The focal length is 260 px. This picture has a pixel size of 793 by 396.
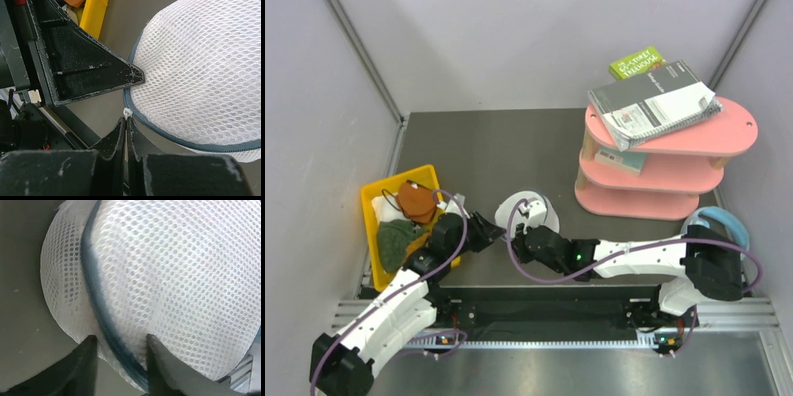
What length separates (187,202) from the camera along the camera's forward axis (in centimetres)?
16.4

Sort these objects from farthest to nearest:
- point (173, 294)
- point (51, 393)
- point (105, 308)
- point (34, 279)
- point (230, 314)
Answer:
point (34, 279)
point (230, 314)
point (173, 294)
point (105, 308)
point (51, 393)

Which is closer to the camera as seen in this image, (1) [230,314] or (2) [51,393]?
(2) [51,393]

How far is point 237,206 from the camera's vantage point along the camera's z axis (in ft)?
0.608

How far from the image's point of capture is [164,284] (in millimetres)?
157

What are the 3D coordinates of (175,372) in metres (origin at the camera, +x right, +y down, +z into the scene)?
(0.016, 0.026, 0.090)

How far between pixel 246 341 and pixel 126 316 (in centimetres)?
10.9

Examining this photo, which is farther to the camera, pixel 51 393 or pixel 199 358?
pixel 199 358

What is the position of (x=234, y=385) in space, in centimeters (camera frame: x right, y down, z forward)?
(27.3, 23.2, 68.6)

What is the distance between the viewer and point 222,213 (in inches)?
7.05

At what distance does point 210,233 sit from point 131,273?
0.066m

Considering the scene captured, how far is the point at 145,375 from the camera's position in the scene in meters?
0.142

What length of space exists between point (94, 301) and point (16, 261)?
0.333 ft

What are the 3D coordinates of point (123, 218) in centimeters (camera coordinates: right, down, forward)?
(-0.4, -4.3, 14.2)

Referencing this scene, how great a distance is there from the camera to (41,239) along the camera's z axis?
215 millimetres

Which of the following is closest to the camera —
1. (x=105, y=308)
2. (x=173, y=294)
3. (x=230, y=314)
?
(x=105, y=308)

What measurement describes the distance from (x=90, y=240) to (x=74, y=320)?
0.055 metres

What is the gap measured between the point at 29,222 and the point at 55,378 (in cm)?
16.0

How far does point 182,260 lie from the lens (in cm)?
16.3

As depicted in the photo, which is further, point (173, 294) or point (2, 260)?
point (2, 260)

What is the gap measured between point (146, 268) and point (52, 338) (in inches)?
5.09

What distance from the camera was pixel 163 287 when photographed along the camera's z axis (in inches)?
6.17

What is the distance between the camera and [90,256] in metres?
0.132
